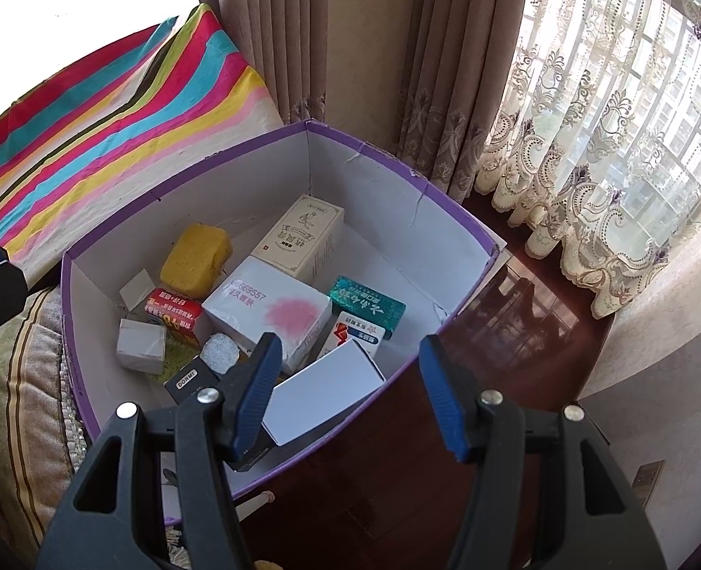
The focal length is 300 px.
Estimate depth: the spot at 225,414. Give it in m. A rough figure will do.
0.07
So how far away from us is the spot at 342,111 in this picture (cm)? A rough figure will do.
76
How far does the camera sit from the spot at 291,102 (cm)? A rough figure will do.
62
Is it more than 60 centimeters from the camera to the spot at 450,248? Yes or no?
No.
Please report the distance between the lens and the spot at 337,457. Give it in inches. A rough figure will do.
24
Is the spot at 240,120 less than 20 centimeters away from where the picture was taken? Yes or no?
No.
